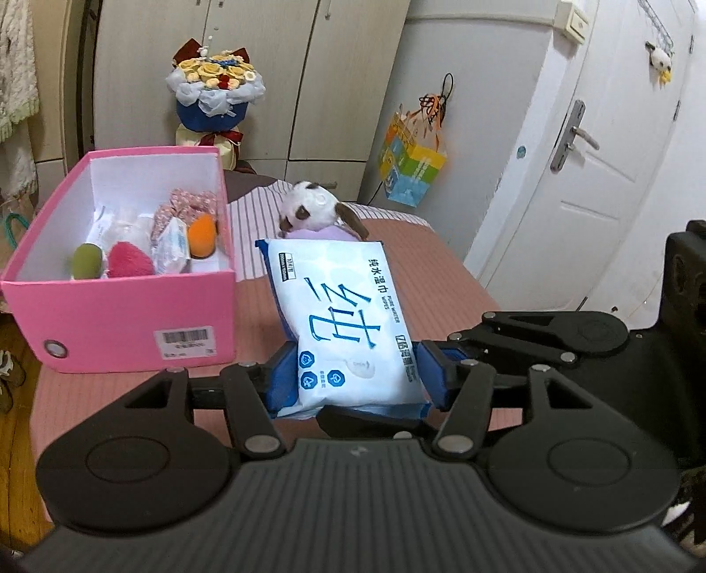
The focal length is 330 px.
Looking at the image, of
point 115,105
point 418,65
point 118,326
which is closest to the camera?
point 118,326

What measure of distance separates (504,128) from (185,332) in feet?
2.619

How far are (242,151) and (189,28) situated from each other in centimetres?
48.1

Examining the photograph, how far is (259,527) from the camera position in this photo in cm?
3.7

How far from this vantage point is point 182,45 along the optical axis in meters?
0.701

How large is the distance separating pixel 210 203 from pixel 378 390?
33.9 cm

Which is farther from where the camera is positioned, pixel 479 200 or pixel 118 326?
pixel 479 200

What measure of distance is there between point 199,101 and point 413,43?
2.679 feet

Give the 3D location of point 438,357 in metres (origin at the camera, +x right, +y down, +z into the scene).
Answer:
(0.034, 0.035, 0.129)

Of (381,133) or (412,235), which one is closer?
(412,235)

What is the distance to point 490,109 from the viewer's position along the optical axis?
2.396 ft

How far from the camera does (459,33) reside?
0.783m

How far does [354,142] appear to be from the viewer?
121.6cm

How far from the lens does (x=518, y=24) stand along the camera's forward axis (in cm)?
57.9

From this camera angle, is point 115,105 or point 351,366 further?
point 115,105

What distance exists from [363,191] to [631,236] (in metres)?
1.277

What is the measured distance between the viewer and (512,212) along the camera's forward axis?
0.817 metres

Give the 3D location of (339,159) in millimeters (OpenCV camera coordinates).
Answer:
(-67, -440, 1238)

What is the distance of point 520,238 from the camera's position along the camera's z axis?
89.4cm

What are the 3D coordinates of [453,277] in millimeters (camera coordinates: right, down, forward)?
(151, 8, 499)

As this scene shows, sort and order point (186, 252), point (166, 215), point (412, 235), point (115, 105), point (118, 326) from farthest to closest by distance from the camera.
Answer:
point (115, 105) → point (412, 235) → point (166, 215) → point (186, 252) → point (118, 326)

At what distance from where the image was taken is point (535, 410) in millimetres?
66

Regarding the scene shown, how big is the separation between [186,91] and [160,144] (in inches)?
13.86
